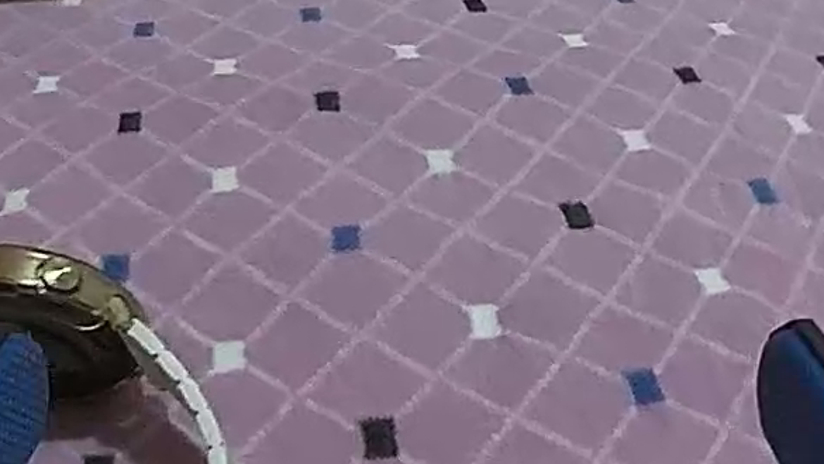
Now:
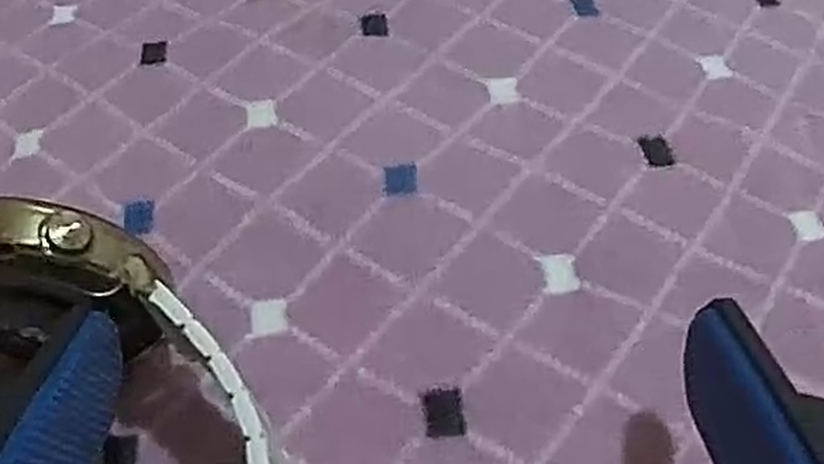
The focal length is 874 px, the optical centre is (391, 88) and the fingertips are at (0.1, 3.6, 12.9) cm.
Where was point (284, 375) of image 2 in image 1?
[242, 405]
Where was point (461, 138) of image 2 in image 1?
[402, 203]
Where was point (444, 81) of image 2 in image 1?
[389, 152]
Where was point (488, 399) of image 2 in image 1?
[419, 427]
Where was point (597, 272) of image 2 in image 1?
[519, 321]
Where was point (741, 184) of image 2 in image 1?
[653, 244]
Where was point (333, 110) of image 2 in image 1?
[289, 177]
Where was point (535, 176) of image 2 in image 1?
[466, 237]
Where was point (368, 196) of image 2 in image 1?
[318, 252]
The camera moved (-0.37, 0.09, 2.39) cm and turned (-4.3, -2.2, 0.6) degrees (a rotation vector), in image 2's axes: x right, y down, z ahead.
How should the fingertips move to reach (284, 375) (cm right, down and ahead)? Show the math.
Same point in image 1: (242, 405)
Lens distortion: too large to triangulate
Depth by eye ≈ 14.0 cm
Right of the camera ≈ -1.8 cm
Down from the camera ≈ 4.8 cm
Offset = (right, down, depth) − fingertips = (-1.8, 4.8, 14.0) − (0.1, 3.6, 12.9) = (-1.9, 1.2, 1.1) cm
Is that point where the fingertips would close? maybe
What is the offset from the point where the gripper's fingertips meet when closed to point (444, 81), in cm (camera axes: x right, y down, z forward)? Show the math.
Same point in image 1: (389, 152)
Lens distortion: small
With the camera's turn undone = (389, 152) rotated by (4.3, 2.2, -0.6) degrees = (423, 86)
Disparity in x = 423 − 444 = -21 px
Pixels from centre = 423 − 391 = 32 px
Depth = (focal length × move right − pixels from centre × move ahead) ÷ disparity = (874 × (-0.37) − 32 × 2.39) ÷ (-21) = (-323.38 − 76.48) ÷ (-21) = -399.86 ÷ (-21) = 19.0 cm
Right of the camera = (x − centre x) × depth ÷ focal length = (444 − 391) × 19.0 ÷ 874 = 1.2 cm
Down from the camera = (y − centre y) × depth ÷ focal length = (81 − 88) × 19.0 ÷ 874 = -0.2 cm
Offset = (right, down, depth) − fingertips = (1.2, -0.2, 19.0) − (0.1, 3.6, 12.9) = (1.1, -3.8, 6.1) cm
Is that point where the fingertips would close? no
